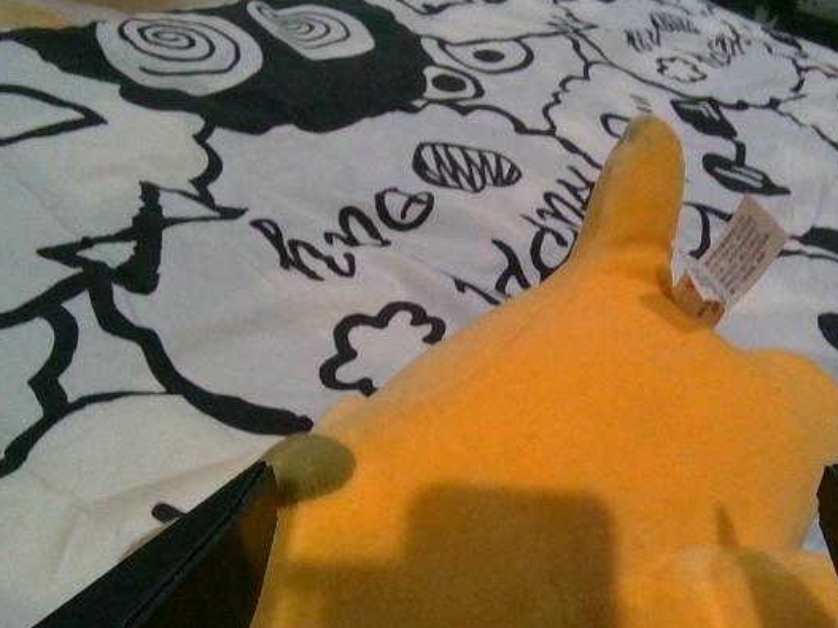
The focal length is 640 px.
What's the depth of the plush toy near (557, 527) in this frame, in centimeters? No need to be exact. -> 13 cm
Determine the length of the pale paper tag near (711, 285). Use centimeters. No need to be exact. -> 4 cm
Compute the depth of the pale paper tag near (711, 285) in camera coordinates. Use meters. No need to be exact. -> 0.20 m
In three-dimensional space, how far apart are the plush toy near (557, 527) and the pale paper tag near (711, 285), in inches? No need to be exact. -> 4 in
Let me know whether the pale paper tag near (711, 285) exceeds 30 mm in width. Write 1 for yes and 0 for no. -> 0
